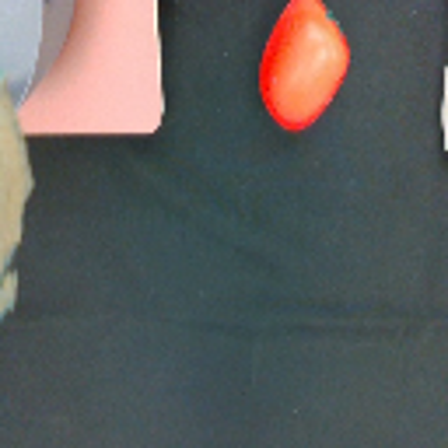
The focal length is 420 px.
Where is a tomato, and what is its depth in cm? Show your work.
Pixel: (302, 64)
Endpoints: (268, 47), (340, 83)
Size in the image = √((340 − 268)² + (83 − 47)²) = 80 px
Physical size ≈ 5.1 cm
Depth = focal length × physical size ÷ size in the image = 420 × 5.1 ÷ 80 = 26.8 cm
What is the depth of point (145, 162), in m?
0.33
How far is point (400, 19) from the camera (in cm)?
31.2
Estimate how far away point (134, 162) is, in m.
0.33
